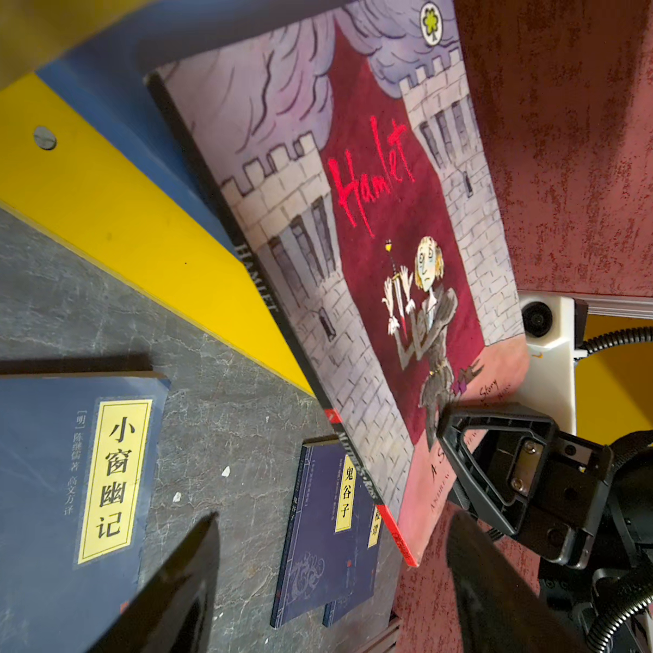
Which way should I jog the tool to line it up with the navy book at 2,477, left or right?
Left.
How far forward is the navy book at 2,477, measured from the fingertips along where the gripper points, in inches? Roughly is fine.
3 inches.
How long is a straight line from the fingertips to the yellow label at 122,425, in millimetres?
189 millimetres.
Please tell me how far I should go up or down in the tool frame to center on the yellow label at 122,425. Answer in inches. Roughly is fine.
3 inches down.
